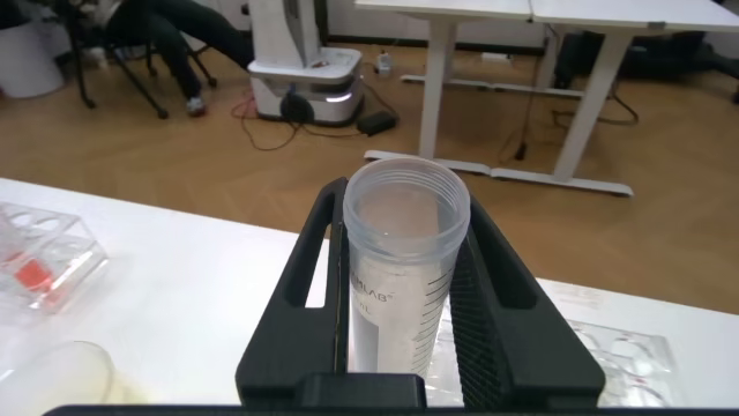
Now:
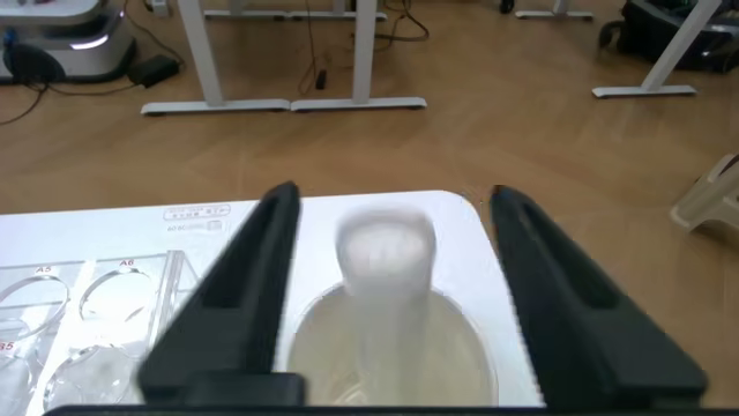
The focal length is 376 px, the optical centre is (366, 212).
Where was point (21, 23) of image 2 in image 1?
[300, 80]
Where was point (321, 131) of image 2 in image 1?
[517, 201]
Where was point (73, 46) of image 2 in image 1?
[327, 99]
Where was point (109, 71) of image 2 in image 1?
[343, 119]
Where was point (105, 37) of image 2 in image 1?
[349, 94]
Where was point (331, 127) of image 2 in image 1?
[528, 199]
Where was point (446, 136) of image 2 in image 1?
[653, 232]
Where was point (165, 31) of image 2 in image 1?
[386, 91]
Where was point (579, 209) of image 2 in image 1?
out of view
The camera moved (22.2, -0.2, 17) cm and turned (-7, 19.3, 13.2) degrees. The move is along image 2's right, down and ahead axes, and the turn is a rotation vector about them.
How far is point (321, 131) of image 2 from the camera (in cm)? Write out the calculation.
Same point in image 1: (517, 201)
Lens distortion: small
Without the rotation = (517, 201) rotated by (7, -19.3, -13.2) degrees = (374, 139)
Parallax in x = 374 - 321 = 53 px
Pixels from centre = 374 - 366 = 8 px
Depth = (focal length · move right - pixels from centre · move ahead) / parallax = (376 · 22.2 - 8 · 17) / 53 = (8347.2 - 136) / 53 = 8211.2 / 53 = 154.9 cm
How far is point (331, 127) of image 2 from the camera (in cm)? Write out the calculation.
Same point in image 1: (528, 199)
Lens distortion: small
Without the rotation = (528, 199) rotated by (7, -19.3, -13.2) degrees = (383, 135)
Parallax in x = 383 - 331 = 52 px
Pixels from centre = 383 - 366 = 17 px
Depth = (focal length · move right - pixels from centre · move ahead) / parallax = (376 · 22.2 - 17 · 17) / 52 = (8347.2 - 289) / 52 = 8058.2 / 52 = 155.0 cm
